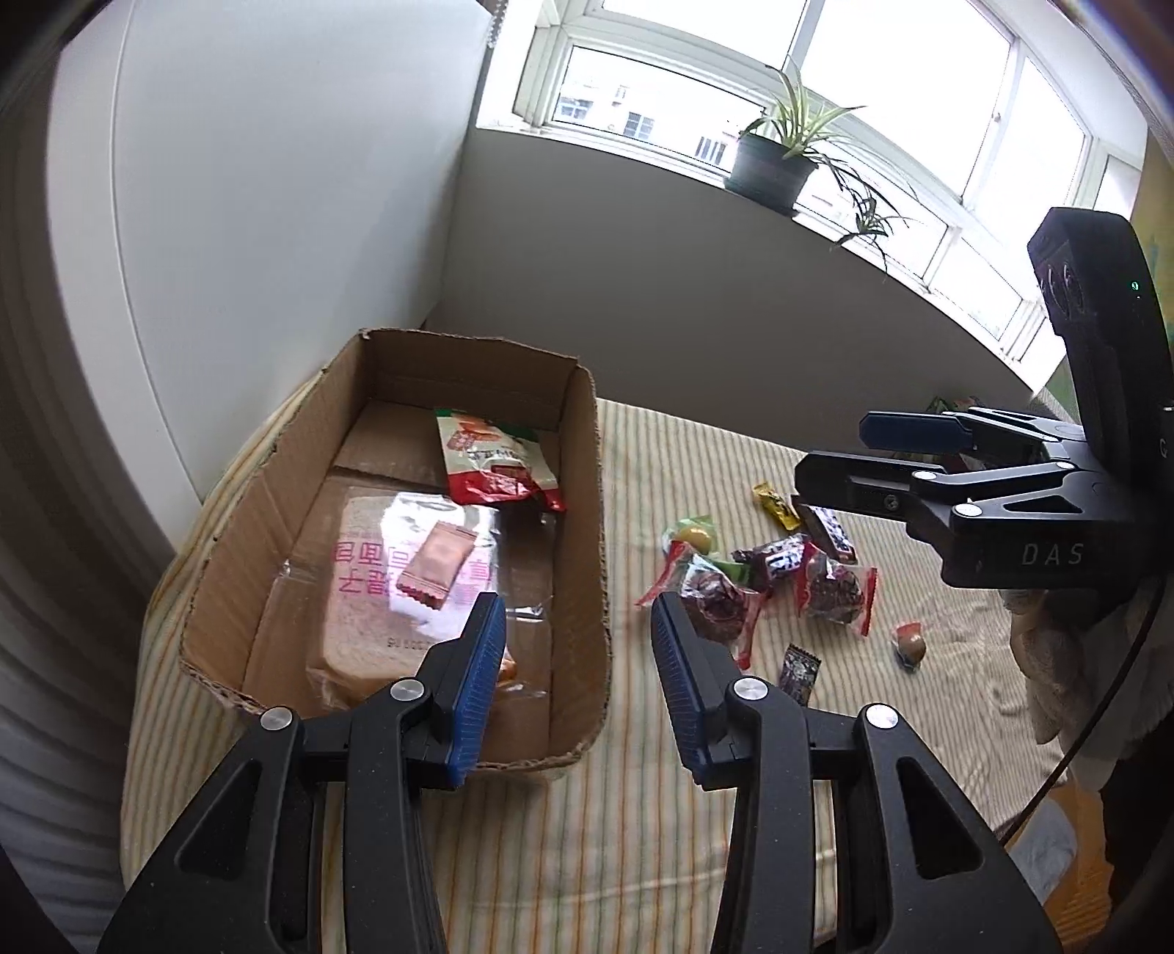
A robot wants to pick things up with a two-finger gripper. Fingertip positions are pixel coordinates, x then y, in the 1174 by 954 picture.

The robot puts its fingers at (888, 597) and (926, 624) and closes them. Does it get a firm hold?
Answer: No

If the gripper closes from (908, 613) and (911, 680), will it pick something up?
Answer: Yes

